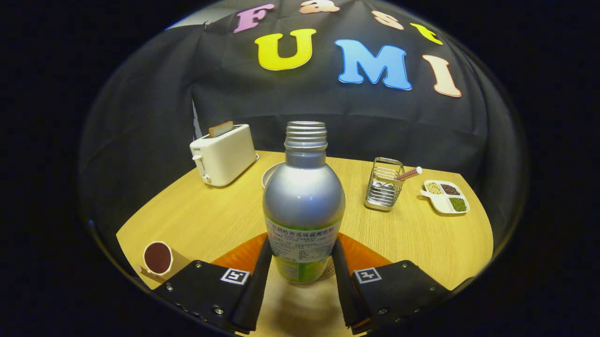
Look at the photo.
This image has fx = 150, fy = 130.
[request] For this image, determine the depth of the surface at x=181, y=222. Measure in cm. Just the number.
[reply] 29.5
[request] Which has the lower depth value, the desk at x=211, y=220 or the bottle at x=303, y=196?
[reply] bottle
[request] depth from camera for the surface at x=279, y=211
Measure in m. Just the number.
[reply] 0.090
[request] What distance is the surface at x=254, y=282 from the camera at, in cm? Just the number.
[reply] 6.6
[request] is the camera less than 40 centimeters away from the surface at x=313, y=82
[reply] nope
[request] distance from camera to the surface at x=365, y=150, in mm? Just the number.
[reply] 612
